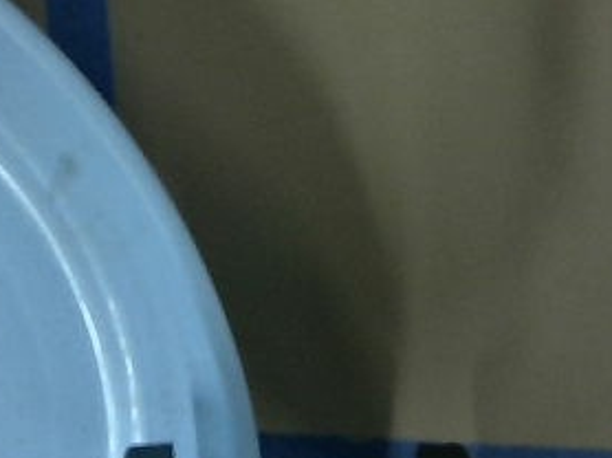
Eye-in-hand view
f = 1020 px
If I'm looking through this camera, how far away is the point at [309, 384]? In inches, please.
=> 6.6
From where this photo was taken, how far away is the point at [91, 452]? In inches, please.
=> 6.6
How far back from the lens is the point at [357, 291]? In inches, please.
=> 6.4
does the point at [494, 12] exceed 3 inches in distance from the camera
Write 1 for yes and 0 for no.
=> 1
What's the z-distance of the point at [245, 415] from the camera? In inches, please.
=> 6.0
